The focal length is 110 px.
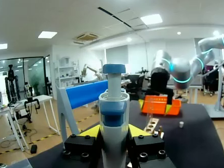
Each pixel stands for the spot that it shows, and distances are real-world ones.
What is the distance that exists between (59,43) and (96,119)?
3.933m

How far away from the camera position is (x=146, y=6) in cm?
208.6

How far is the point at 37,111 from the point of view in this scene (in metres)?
2.966

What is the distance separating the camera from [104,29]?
3.595 metres

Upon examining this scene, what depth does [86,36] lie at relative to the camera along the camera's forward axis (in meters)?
4.048

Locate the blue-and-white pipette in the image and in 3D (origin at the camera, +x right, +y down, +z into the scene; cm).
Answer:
[113,130], at (0.1, 3.6, 7.9)

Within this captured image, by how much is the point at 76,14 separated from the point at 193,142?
306.1 centimetres

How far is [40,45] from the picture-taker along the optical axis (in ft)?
12.832

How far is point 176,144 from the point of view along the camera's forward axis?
0.338m

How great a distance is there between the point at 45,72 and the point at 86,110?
386.9cm

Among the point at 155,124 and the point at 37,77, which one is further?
the point at 37,77

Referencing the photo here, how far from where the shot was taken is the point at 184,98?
215.4 centimetres

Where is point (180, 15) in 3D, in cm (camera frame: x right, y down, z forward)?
(197.6, -203.2, 220.0)

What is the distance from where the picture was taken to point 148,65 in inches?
208.91

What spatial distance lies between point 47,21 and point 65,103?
9.984 ft

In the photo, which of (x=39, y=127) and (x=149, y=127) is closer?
(x=149, y=127)

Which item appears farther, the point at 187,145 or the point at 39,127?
the point at 39,127

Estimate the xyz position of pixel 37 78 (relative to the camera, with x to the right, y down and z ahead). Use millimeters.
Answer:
(-4014, -313, 4801)
